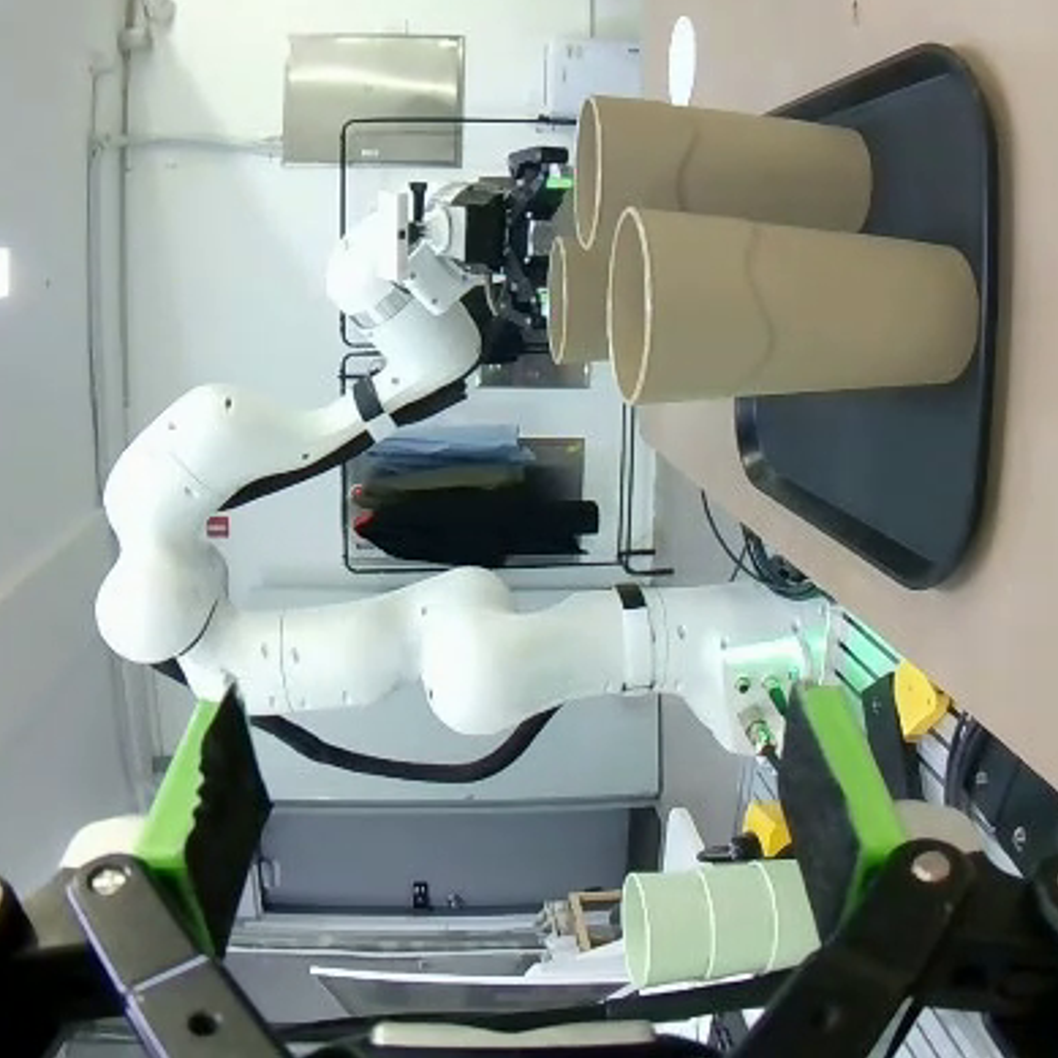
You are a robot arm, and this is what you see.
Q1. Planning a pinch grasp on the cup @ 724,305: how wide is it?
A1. 7.2 cm.

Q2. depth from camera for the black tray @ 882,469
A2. 50.8 cm.

